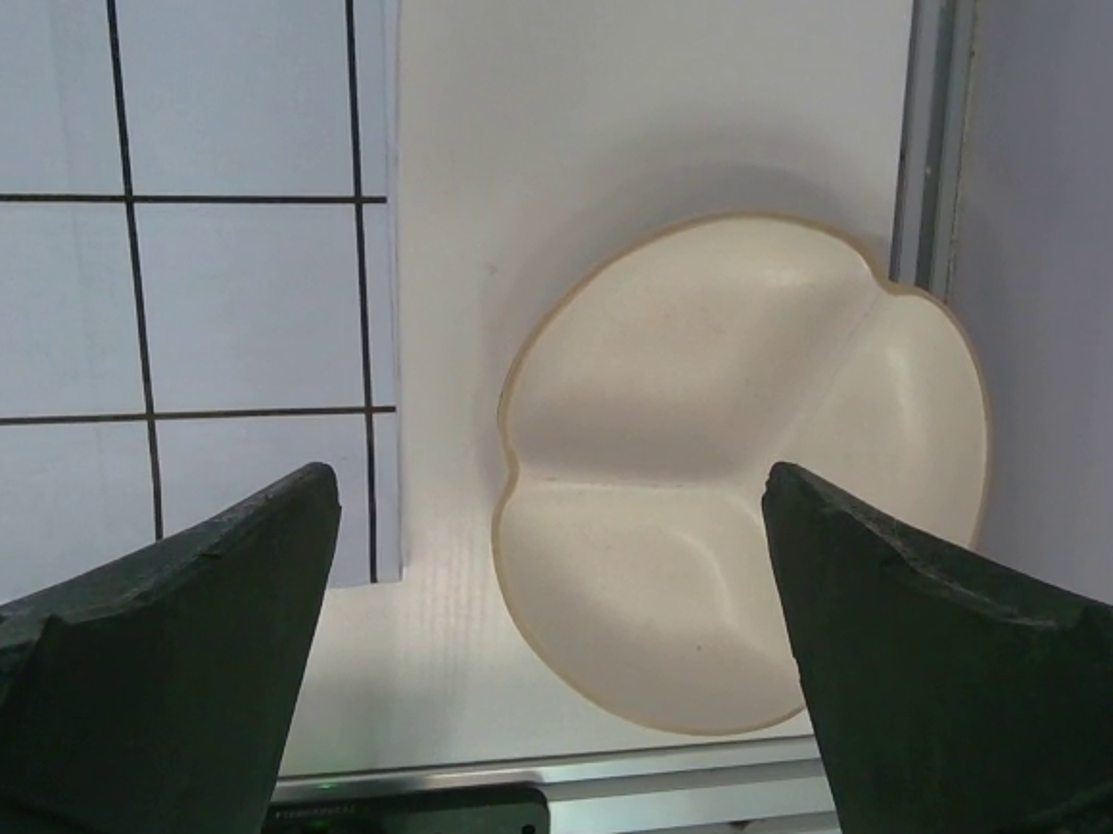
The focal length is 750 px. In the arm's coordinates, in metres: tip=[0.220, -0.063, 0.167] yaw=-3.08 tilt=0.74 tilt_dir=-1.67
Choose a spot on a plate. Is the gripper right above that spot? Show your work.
Plate: pixel (741, 344)
Going straight down, the gripper lands at: (499, 380)
Error right in the picture ≈ 0.103 m
Error up in the picture ≈ 0.010 m
Picture right, in the arm's axes = (cos(yaw), sin(yaw)) = (cos(-3.08), sin(-3.08)) = (-0.998, -0.062)
Picture up, in the arm's axes = (-sin(yaw), cos(yaw)) = (0.062, -0.998)
Move = error right · picture right + error up · picture up = 0.103 · (-0.998, -0.062) + 0.010 · (0.062, -0.998) = (-0.102, -0.016) m
Goal = tip + move = (0.220, -0.063) + (-0.102, -0.016) = (0.118, -0.079) m
Length of the move = √((-0.102)² + (-0.016)²) = 0.103 m
Lined up (within 0.02 m)? 0.103 ≥ 0.02, so no
